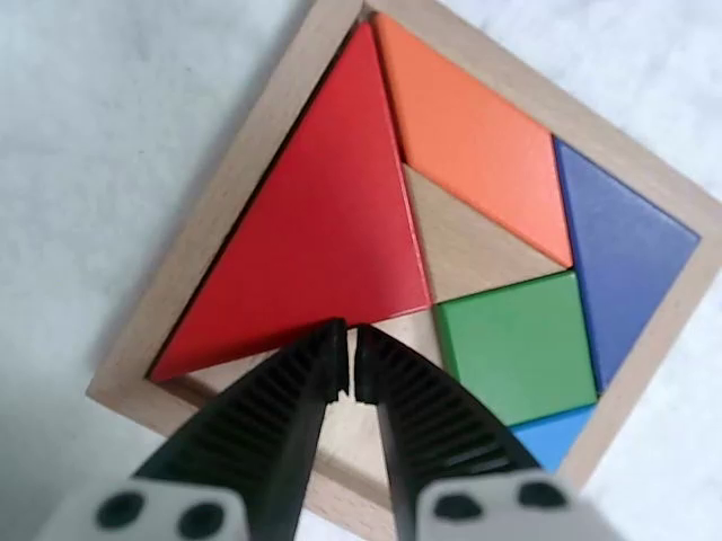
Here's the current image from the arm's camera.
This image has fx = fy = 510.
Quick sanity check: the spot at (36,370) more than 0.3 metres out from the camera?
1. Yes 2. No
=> 2
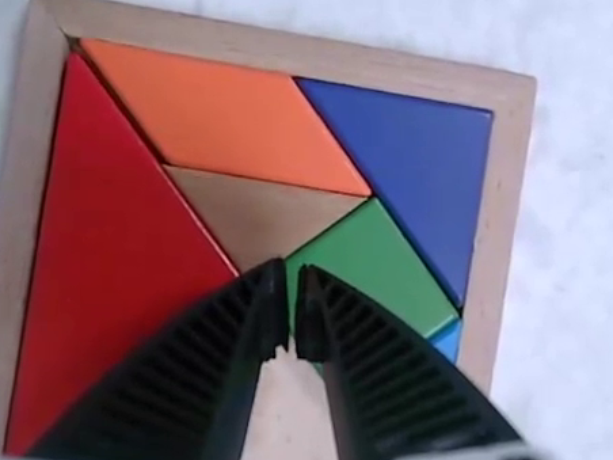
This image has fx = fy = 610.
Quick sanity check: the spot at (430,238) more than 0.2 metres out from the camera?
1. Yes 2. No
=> 2
